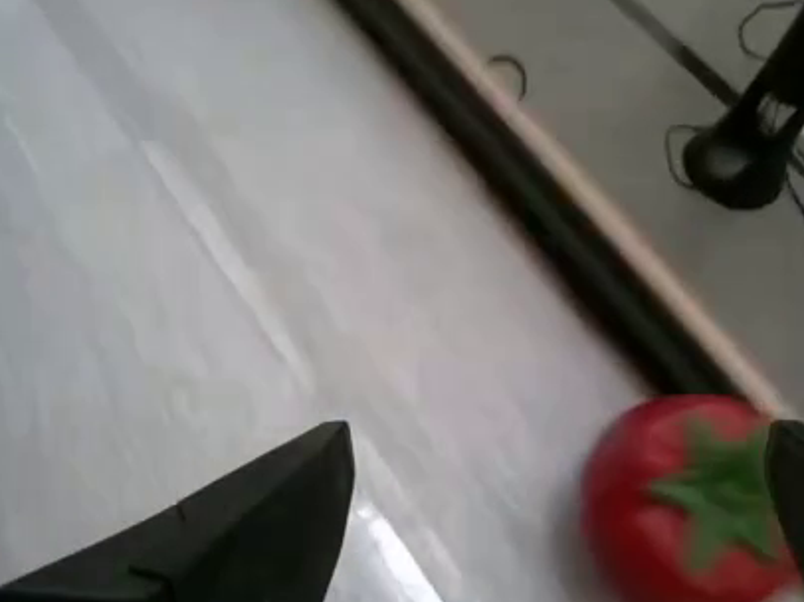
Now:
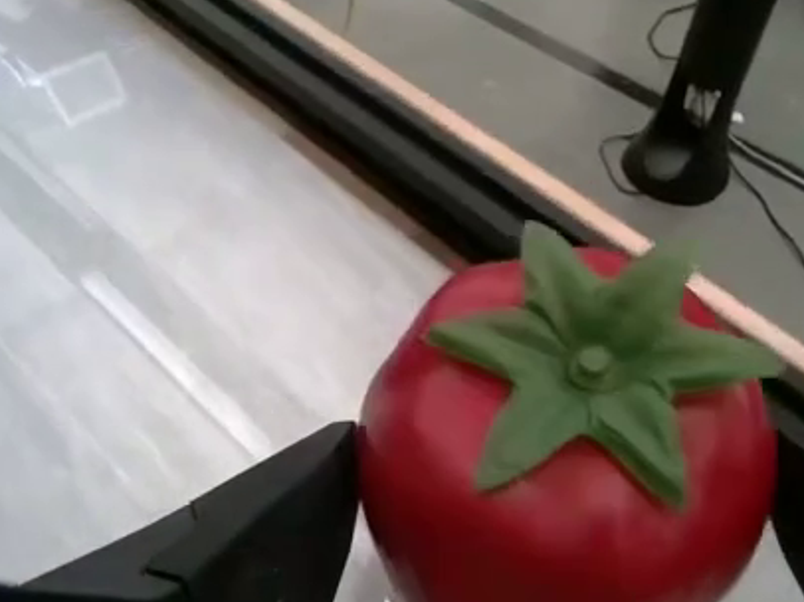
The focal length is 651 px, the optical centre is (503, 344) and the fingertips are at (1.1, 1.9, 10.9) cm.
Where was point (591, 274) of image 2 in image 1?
[725, 439]
